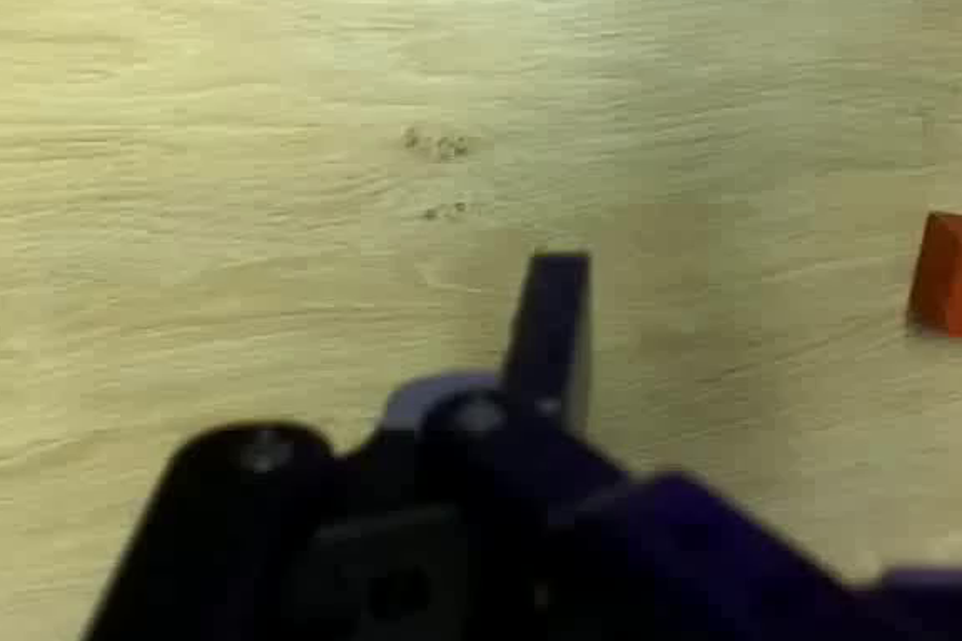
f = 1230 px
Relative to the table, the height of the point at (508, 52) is 0 mm.
